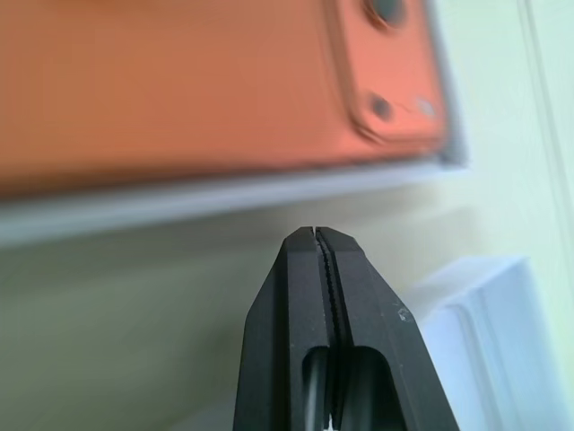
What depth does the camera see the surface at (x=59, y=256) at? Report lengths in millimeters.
79mm

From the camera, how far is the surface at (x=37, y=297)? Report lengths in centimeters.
7.7cm

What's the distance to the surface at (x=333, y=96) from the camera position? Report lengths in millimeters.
99mm

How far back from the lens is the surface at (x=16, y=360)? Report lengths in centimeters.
7.4cm

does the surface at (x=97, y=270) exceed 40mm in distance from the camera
yes

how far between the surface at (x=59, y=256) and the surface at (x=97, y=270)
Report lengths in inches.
0.3in

